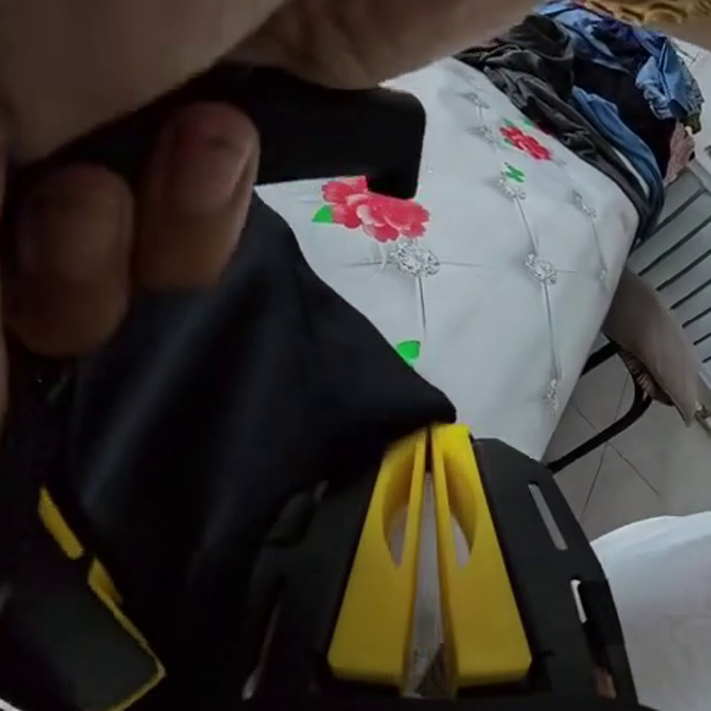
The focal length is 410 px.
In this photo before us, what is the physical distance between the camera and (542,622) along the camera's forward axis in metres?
0.056

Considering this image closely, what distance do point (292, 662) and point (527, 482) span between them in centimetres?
6.7

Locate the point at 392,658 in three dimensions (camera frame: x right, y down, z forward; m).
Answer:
(0.004, 0.050, 0.056)

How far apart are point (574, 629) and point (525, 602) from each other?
11mm

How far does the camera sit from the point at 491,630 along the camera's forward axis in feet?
0.188

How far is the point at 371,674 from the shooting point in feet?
0.176

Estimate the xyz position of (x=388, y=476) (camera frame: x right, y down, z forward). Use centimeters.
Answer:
(0.8, 3.0, 10.0)

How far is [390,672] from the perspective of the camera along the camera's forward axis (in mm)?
53

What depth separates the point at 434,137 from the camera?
309mm

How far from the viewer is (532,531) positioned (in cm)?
7.5

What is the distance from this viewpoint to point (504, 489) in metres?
0.088

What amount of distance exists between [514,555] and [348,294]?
0.140m

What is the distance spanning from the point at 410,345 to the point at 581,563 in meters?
0.130

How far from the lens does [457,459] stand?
10.2 centimetres

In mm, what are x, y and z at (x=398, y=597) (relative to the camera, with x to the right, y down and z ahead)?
(7, 45, 67)

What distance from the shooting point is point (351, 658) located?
5.6 cm
